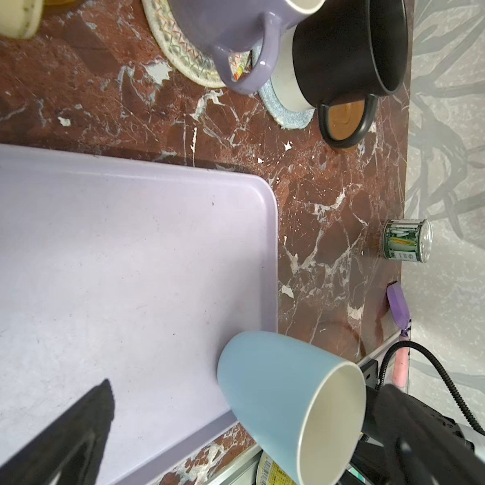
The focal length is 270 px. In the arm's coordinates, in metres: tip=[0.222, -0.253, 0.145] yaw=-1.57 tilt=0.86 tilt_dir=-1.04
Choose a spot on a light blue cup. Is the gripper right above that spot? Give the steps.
Light blue cup: pixel (292, 390)
Going straight down, the gripper lands at: (109, 312)
Error right in the picture ≈ 0.084 m
Error up in the picture ≈ -0.048 m
Picture right, in the arm's axes = (cos(yaw), sin(yaw)) = (cos(-1.57), sin(-1.57)) = (0.001, -1.000)
Picture up, in the arm's axes = (-sin(yaw), cos(yaw)) = (1.000, 0.001)
Move = error right * picture right + error up * picture up = 0.084 * (0.001, -1.000) + (-0.048) * (1.000, 0.001) = (-0.048, -0.084) m
Goal = tip + move = (0.222, -0.253) + (-0.048, -0.084) = (0.174, -0.337) m
Length of the move = sqrt((-0.048)^2 + (-0.084)^2) = 0.097 m
Lined up (within 0.02 m)? 0.097 >= 0.02, so no
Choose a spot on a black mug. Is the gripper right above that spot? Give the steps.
Black mug: pixel (344, 52)
Going straight down, the gripper lands at: (109, 312)
Error right in the picture ≈ 0.151 m
Error up in the picture ≈ 0.182 m
Picture right, in the arm's axes = (cos(yaw), sin(yaw)) = (cos(-1.57), sin(-1.57)) = (0.001, -1.000)
Picture up, in the arm's axes = (-sin(yaw), cos(yaw)) = (1.000, 0.001)
Move = error right * picture right + error up * picture up = 0.151 * (0.001, -1.000) + 0.182 * (1.000, 0.001) = (0.182, -0.151) m
Goal = tip + move = (0.222, -0.253) + (0.182, -0.151) = (0.404, -0.404) m
Length of the move = sqrt(0.182^2 + (-0.151)^2) = 0.236 m
Lined up (within 0.02 m)? 0.236 >= 0.02, so no
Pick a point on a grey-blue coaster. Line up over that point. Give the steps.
Grey-blue coaster: pixel (290, 119)
Going straight down, the gripper lands at: (109, 312)
Error right in the picture ≈ 0.194 m
Error up in the picture ≈ 0.163 m
Picture right, in the arm's axes = (cos(yaw), sin(yaw)) = (cos(-1.57), sin(-1.57)) = (0.001, -1.000)
Picture up, in the arm's axes = (-sin(yaw), cos(yaw)) = (1.000, 0.001)
Move = error right * picture right + error up * picture up = 0.194 * (0.001, -1.000) + 0.163 * (1.000, 0.001) = (0.163, -0.194) m
Goal = tip + move = (0.222, -0.253) + (0.163, -0.194) = (0.385, -0.447) m
Length of the move = sqrt(0.163^2 + (-0.194)^2) = 0.253 m
Lined up to begin with (within 0.02 m)? 0.253 >= 0.02, so no
